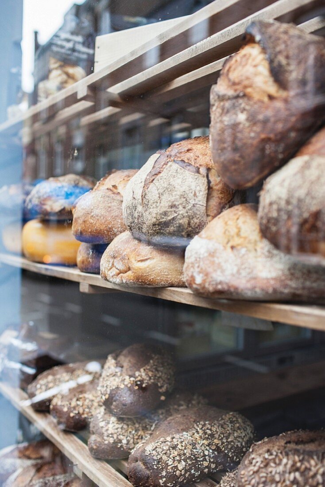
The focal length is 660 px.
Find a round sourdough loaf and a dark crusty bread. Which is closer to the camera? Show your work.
Round sourdough loaf: at (175, 194), depth ≈ 108.7 cm
Dark crusty bread: at (133, 428), depth ≈ 129.2 cm
Compare the depths: 108.7 < 129.2
Closer to the camera: round sourdough loaf
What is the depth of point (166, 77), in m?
1.269
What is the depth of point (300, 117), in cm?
89.7
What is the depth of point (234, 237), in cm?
97.3
